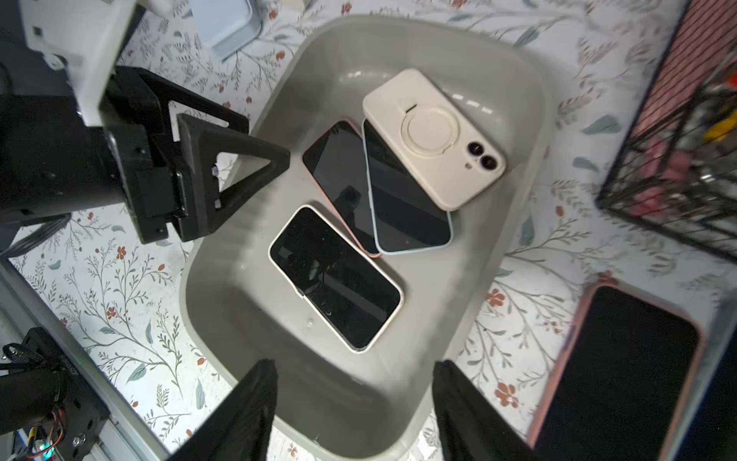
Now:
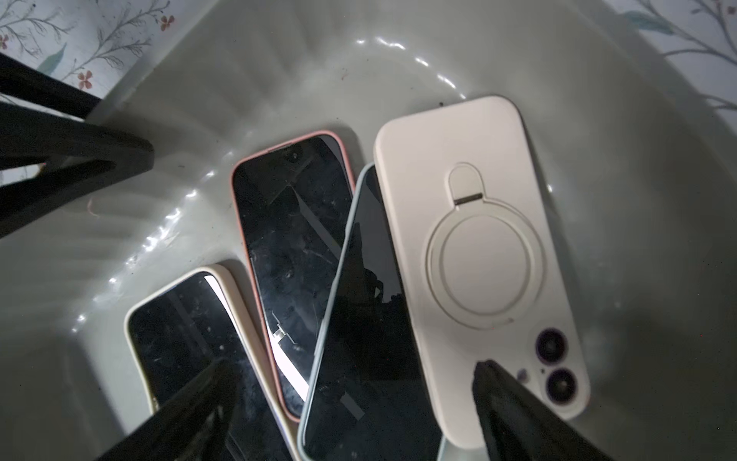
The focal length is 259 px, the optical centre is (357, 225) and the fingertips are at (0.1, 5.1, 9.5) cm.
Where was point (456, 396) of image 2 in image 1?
[442, 185]
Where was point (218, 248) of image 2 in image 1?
[306, 197]
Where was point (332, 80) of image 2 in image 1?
[334, 101]
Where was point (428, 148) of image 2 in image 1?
[386, 98]
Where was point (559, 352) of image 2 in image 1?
[481, 149]
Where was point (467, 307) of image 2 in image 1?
[429, 148]
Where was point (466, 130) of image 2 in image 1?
[399, 85]
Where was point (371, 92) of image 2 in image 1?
[354, 97]
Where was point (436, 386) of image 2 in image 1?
[430, 186]
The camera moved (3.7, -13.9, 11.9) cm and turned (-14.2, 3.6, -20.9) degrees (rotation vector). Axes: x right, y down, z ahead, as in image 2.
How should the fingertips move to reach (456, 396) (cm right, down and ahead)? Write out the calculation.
Match in image 1: (442, 185)
Lens distortion: small
Corrected for the turn = (442, 185) rotated by (14.2, -3.6, 20.9) degrees = (450, 151)
Shift in y = 151 - 396 = -245 px
Pixels from centre = 151 - 225 = -74 px
Depth = (focal length × move down - pixels from centre × move ahead) / shift = (259 × (-13.9) - (-74) × 11.9) / (-245) = (-3600.1 - (-880.6)) / (-245) = -2719.5 / (-245) = 11.1 cm
Right of the camera ≈ 4.3 cm
Down from the camera ≈ 6.8 cm
Offset = (right, down, depth) - fingertips = (4.3, 6.8, 11.1) - (0.1, 5.1, 9.5) = (4.2, 1.7, 1.6) cm
Between the fingers? no
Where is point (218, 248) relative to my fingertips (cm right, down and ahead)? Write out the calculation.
Match in image 1: (306, 197)
Lens distortion: small
Corrected for the turn = (306, 197) rotated by (14.2, -3.6, 20.9) degrees = (312, 108)
Shift in y = 108 - 248 = -140 px
Pixels from centre = 108 - 225 = -117 px
Depth = (focal length × move down - pixels from centre × move ahead) / shift = (259 × (-13.9) - (-117) × 11.9) / (-140) = (-3600.1 - (-1392.3)) / (-140) = -2207.8 / (-140) = 15.8 cm
Right of the camera = (x - centre x) × depth / focal length = (218 - 357) × 15.8 / 259 = -8.5 cm
Down from the camera = (y - centre y) × depth / focal length = (248 - 225) × 15.8 / 259 = 1.4 cm
Offset = (right, down, depth) - fingertips = (-8.5, 1.4, 15.8) - (0.1, 5.1, 9.5) = (-8.6, -3.7, 6.3) cm
Between the fingers? no
